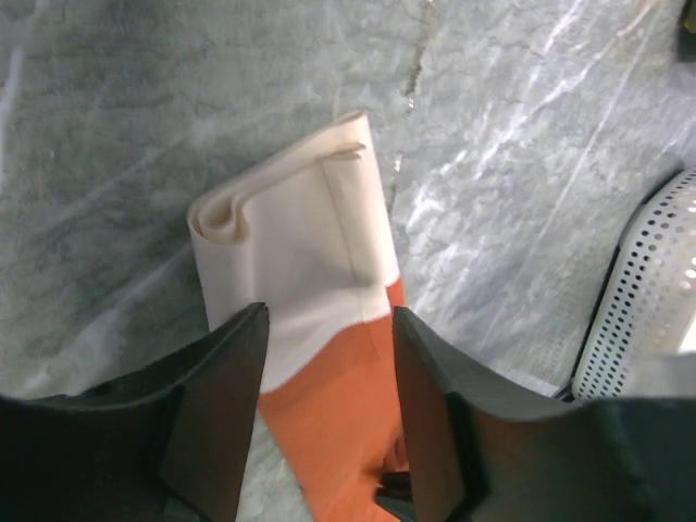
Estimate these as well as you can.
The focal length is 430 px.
Which one is less deep in the scene, point x=273, y=245 or point x=364, y=344?
(A) point x=273, y=245 (B) point x=364, y=344
-> (A) point x=273, y=245
Which one is farther, camera-wise: point x=72, y=57 or point x=297, y=357?
(A) point x=72, y=57 (B) point x=297, y=357
-> (B) point x=297, y=357
Depth to point x=657, y=386, please.
(A) 43.1cm (B) 23.5cm (C) 12.8cm
-> (A) 43.1cm
From the camera's point of view, is point x=323, y=361 more than 30cm away?
(A) Yes (B) No
-> (B) No
